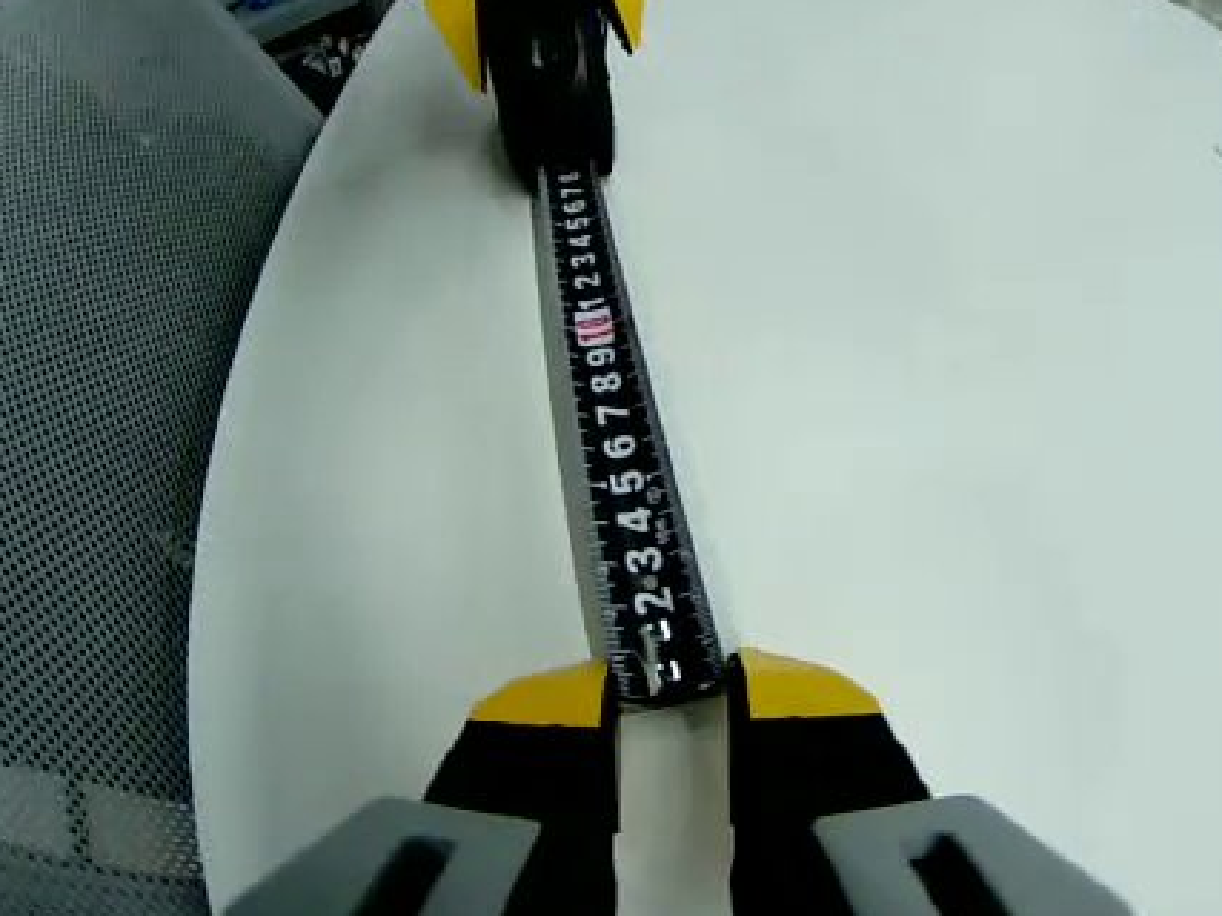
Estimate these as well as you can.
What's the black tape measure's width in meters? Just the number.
0.025
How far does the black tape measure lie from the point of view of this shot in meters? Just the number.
0.116
